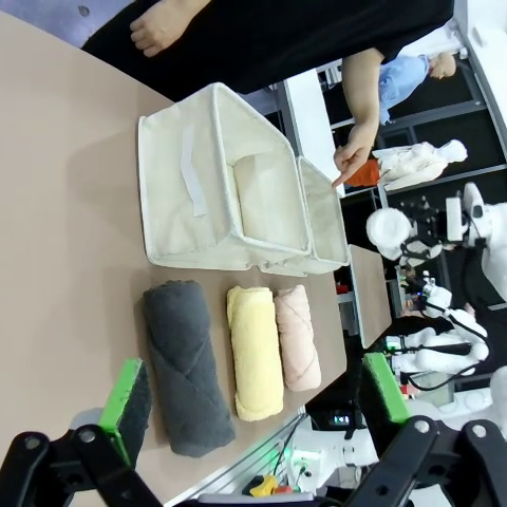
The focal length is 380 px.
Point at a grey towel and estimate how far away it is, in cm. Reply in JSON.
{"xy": [185, 370], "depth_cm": 41.5}
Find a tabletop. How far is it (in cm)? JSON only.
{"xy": [30, 265], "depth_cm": 32.7}
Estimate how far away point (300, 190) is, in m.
0.684
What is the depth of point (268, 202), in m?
0.698
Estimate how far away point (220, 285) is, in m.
0.625
